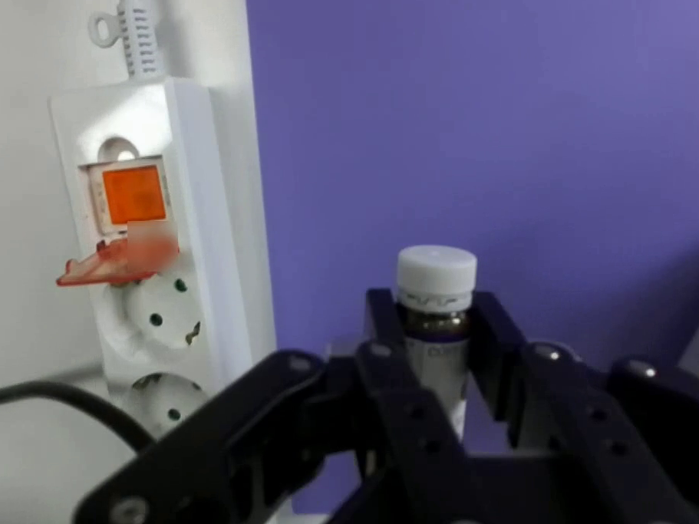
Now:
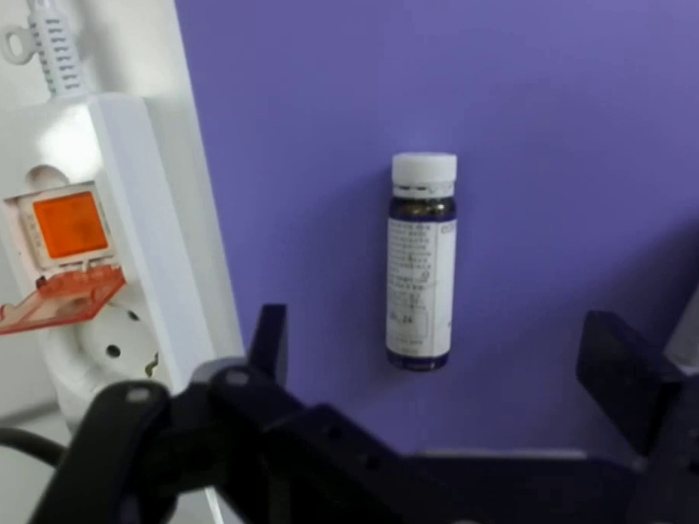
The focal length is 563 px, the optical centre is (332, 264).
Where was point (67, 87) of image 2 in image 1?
[145, 71]
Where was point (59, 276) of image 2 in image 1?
[118, 242]
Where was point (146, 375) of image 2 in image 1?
[186, 344]
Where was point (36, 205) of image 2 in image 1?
[105, 174]
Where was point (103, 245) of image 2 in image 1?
[162, 216]
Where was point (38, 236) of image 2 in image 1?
[104, 203]
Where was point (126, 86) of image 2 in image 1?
[194, 75]
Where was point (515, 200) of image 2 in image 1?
[543, 210]
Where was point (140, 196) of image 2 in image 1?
[199, 174]
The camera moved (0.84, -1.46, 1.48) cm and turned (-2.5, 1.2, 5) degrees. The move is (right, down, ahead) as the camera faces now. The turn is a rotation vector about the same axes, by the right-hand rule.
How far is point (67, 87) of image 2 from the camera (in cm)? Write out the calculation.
In image 1: (145, 71)
Lens distortion: small
With the camera's turn undone = (145, 71) rotated by (2.5, -1.2, -5) degrees = (111, 60)
Parallax in x = 111 - 67 = 44 px
Pixels from centre = 111 - 332 = -221 px
Depth = (focal length * move right - pixels from centre * move ahead) / parallax = (563 * 0.84 - (-221) * 1.48) / 44 = (472.92 - (-327.08)) / 44 = 800 / 44 = 18.2 cm
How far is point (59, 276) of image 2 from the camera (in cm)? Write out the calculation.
In image 1: (118, 242)
Lens distortion: small
With the camera's turn undone = (118, 242) rotated by (2.5, -1.2, -5) degrees = (102, 237)
Parallax in x = 102 - 59 = 43 px
Pixels from centre = 102 - 332 = -230 px
Depth = (focal length * move right - pixels from centre * move ahead) / parallax = (563 * 0.84 - (-230) * 1.48) / 43 = (472.92 - (-340.4)) / 43 = 813.32 / 43 = 18.9 cm
